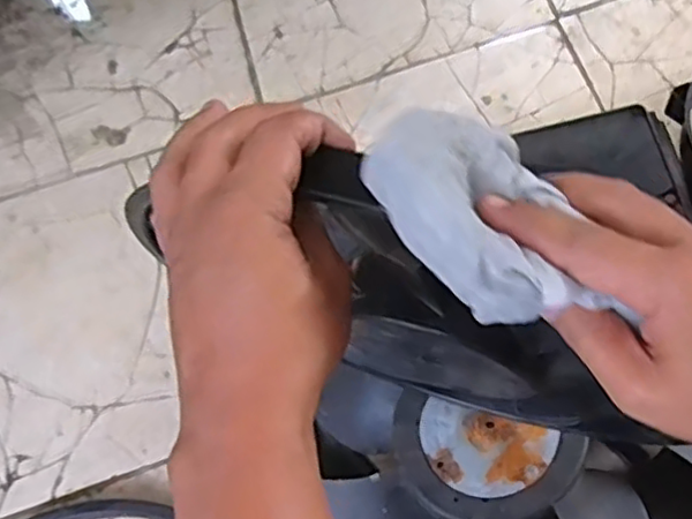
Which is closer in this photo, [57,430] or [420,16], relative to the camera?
[57,430]

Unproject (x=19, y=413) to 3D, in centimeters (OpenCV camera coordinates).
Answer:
(-33.7, 17.2, 87.2)

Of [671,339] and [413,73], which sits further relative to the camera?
[413,73]

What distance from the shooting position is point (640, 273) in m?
0.246

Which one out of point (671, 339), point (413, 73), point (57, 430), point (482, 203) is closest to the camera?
point (671, 339)

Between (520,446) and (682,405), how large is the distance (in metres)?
0.371

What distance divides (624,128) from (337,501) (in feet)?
1.620

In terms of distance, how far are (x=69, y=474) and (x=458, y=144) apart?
68.4 cm

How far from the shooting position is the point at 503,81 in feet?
2.981

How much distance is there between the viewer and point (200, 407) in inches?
11.08

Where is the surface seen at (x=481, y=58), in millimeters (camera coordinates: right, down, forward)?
(178, -255, 930)

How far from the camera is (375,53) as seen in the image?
97.3 cm

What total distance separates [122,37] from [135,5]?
0.167 feet

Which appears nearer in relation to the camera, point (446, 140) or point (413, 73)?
point (446, 140)

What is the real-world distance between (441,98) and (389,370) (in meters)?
0.407

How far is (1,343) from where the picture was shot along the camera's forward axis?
90.7 centimetres

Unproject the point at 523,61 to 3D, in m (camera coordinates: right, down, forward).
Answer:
(0.228, -0.250, 0.912)

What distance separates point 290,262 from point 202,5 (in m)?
0.852

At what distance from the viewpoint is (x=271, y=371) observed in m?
0.279

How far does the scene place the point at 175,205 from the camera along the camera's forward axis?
319 millimetres

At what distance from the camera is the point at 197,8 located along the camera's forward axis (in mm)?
1059

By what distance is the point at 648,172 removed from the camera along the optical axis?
0.741 m

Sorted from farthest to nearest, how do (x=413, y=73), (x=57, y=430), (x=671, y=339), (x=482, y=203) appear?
(x=413, y=73) → (x=57, y=430) → (x=482, y=203) → (x=671, y=339)
